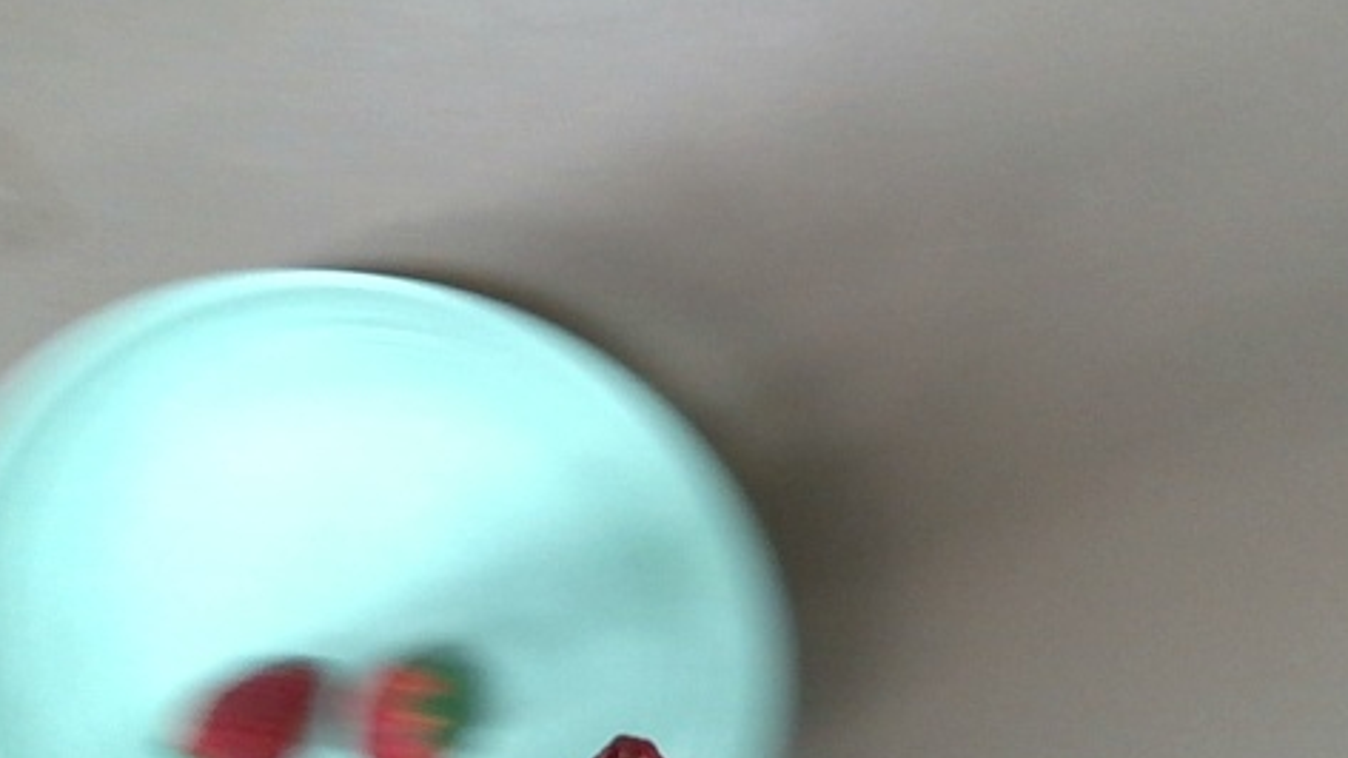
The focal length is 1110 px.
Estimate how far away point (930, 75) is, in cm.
24.2
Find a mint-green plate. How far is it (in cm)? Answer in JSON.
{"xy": [343, 468], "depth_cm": 26.6}
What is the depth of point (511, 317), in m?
0.238
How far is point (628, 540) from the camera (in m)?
0.267
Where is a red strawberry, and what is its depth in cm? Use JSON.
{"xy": [246, 728], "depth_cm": 26.2}
